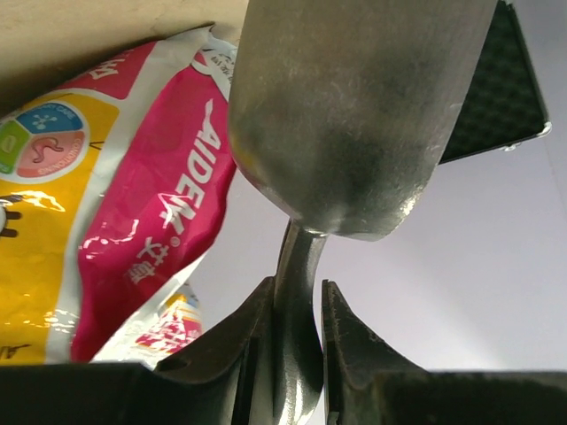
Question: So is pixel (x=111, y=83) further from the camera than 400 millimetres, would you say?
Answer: Nope.

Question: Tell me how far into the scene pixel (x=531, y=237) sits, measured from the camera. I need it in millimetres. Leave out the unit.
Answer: 690

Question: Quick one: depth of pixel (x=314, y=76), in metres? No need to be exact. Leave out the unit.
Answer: 0.09

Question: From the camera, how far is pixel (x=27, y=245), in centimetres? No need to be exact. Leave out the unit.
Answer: 26

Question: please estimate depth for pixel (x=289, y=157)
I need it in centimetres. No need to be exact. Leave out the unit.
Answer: 9

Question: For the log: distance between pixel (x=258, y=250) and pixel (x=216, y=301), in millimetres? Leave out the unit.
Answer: 156

